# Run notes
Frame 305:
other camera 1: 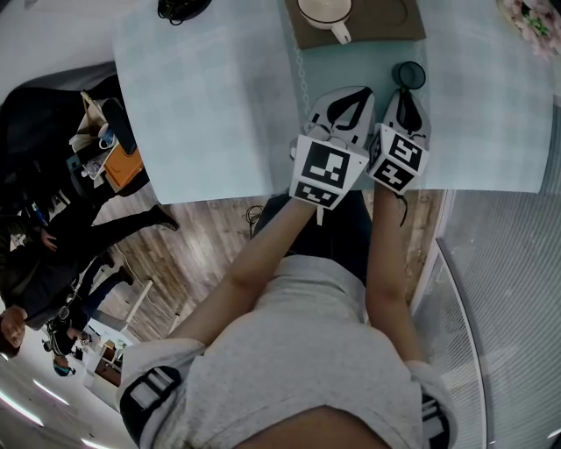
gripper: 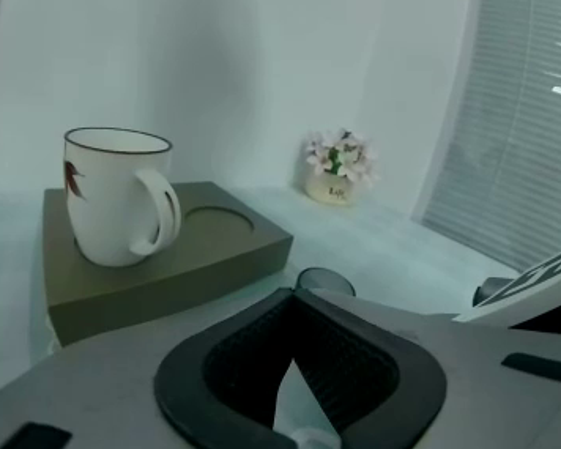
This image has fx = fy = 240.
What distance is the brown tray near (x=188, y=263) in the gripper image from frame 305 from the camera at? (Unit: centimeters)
Around 19.4cm.
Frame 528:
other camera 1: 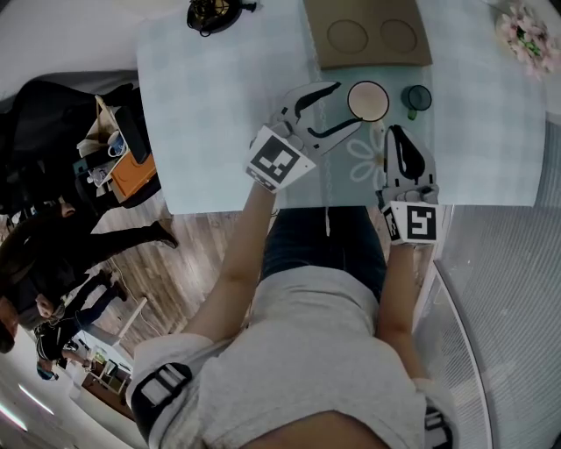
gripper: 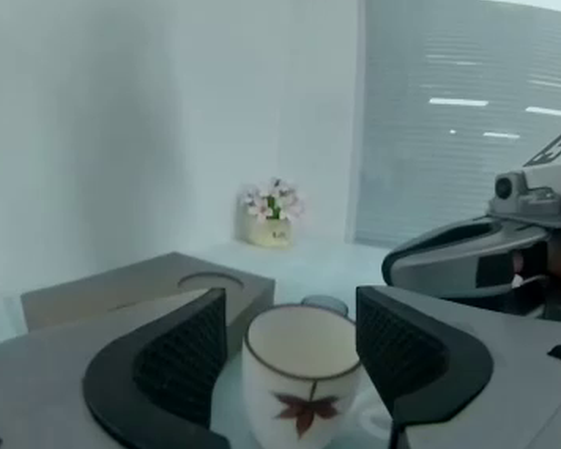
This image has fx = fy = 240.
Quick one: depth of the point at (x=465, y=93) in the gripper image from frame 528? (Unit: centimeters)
Around 56.6cm.
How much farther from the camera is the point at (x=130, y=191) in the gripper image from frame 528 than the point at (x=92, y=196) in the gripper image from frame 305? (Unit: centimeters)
24.2cm.
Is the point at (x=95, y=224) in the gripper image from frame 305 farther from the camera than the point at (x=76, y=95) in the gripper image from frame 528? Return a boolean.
False
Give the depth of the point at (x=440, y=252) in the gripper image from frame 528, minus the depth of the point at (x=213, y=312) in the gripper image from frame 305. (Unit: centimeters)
-8.9cm.
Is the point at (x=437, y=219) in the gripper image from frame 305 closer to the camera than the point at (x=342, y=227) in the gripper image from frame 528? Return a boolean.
True
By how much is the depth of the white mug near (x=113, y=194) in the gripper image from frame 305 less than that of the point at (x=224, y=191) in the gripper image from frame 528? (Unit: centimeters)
47.2cm.
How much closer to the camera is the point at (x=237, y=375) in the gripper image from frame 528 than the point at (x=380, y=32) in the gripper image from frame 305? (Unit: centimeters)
33.0cm.
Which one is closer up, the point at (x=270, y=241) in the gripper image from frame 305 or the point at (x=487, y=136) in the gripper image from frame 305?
The point at (x=270, y=241) in the gripper image from frame 305.
